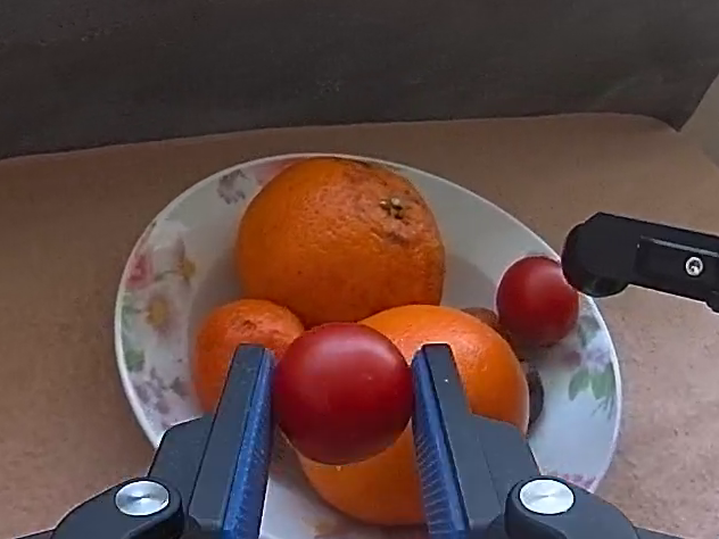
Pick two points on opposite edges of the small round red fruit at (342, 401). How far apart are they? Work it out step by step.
Physical size ≈ 2.4 cm
Endpoints: (342, 323), (342, 464)
Size in the image = 464 − 323 = 141 px
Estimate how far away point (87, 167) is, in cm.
28.0
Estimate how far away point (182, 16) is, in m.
0.25
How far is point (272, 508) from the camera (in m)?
0.18
